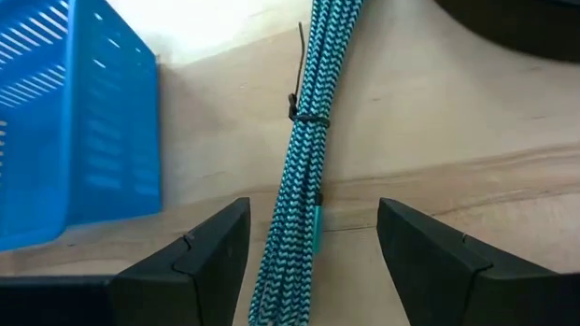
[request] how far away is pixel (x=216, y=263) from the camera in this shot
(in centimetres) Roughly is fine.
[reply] 7 cm
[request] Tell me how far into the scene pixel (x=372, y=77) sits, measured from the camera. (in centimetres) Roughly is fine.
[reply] 13 cm
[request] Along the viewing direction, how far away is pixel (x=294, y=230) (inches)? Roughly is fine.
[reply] 5 in
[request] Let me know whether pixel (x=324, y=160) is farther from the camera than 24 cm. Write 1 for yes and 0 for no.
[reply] 0
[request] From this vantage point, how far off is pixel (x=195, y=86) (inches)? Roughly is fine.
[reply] 6 in
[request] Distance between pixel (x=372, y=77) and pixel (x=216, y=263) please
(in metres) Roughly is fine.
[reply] 0.10 m
